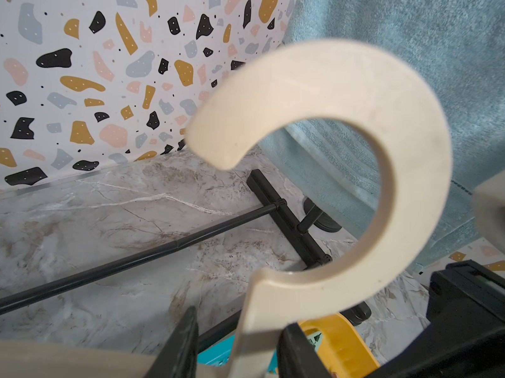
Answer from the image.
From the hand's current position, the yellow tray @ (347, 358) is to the right.
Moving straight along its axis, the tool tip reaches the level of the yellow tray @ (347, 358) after 13.4 cm.
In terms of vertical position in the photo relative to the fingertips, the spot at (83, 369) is further down.
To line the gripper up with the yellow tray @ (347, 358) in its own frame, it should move 18.4 cm to the right and 29.1 cm down.
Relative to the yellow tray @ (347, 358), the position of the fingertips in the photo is higher.
